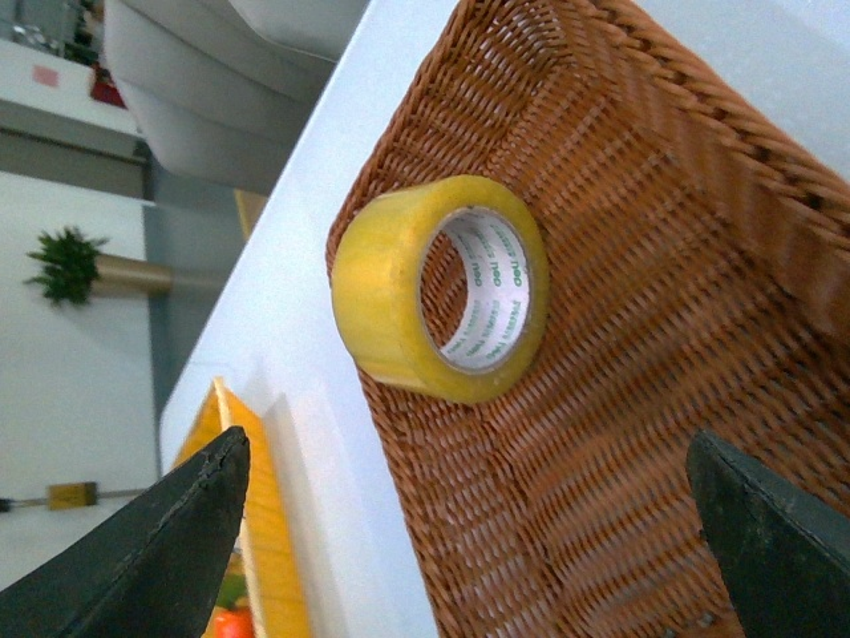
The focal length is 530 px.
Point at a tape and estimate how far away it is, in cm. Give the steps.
Pixel: (492, 229)
Opposite edges: (332, 289), (547, 289)
Size in the image = 547 - 332 = 215 px
Actual size ≈ 11.7 cm
Distance = focal length · actual size / size in the image = 530 · 11.7 / 215 = 28.8 cm
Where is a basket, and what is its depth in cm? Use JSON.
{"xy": [695, 229], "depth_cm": 23.6}
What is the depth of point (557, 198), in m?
0.298
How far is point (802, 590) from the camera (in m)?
0.073
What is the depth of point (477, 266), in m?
0.308
